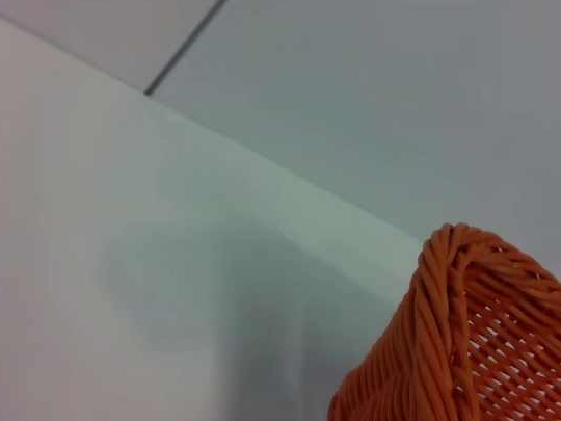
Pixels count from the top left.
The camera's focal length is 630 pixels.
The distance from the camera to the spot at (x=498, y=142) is 0.45 meters.
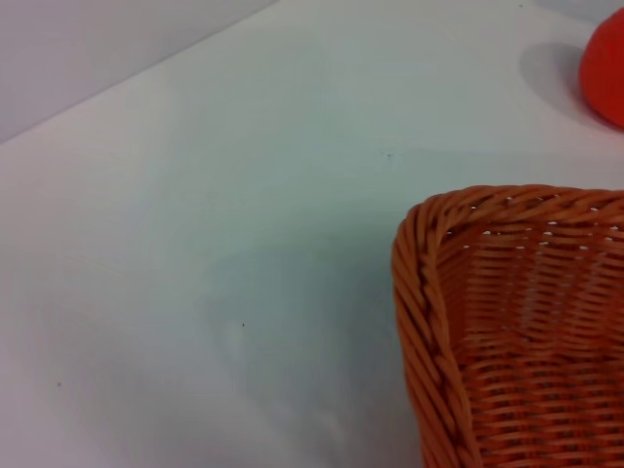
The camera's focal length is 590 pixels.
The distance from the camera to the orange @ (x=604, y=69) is 0.36 meters.
